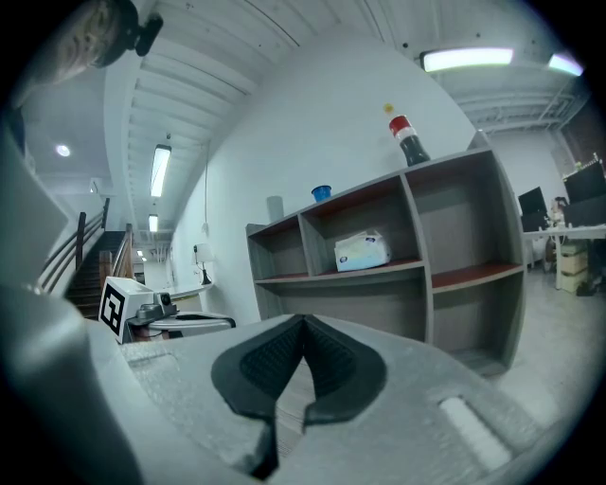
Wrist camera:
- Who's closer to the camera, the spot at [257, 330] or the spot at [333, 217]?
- the spot at [257, 330]
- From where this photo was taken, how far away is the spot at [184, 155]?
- 61.1 inches
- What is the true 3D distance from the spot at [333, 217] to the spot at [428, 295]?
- 15.1 inches
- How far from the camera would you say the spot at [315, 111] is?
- 21.8 inches
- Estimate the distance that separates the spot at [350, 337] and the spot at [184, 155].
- 106.5 inches
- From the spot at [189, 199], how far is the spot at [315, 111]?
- 93.0 inches
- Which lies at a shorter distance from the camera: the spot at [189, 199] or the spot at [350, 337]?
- the spot at [350, 337]
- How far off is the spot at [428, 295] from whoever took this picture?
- 9.8 inches
